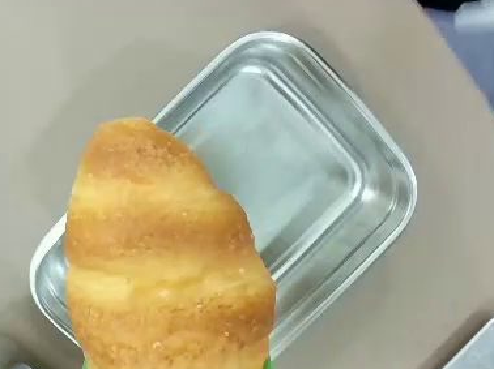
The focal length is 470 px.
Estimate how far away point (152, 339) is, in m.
0.101
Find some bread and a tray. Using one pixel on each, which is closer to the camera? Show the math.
Bread: at (171, 287), depth: about 10.3 cm
Tray: at (285, 137), depth: about 26.3 cm
Comparison: 10.3 < 26.3
Closer: bread
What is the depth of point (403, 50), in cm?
25.4
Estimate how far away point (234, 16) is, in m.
0.250
